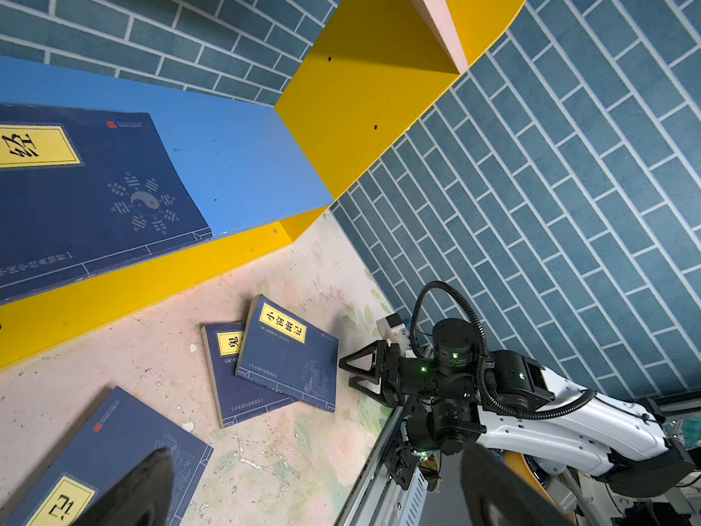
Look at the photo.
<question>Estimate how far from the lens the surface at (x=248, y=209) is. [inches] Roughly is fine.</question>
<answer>Approx. 15 in.</answer>
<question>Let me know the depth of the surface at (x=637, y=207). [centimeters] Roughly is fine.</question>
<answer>Approx. 64 cm.</answer>
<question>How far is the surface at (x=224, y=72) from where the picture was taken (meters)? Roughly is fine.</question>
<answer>Approx. 0.61 m.</answer>
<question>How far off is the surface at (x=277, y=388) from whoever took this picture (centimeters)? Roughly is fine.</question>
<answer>Approx. 42 cm.</answer>
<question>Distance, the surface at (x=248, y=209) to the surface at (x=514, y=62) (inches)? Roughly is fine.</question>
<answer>Approx. 25 in.</answer>
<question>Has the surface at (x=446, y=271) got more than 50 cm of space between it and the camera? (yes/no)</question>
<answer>Yes.</answer>
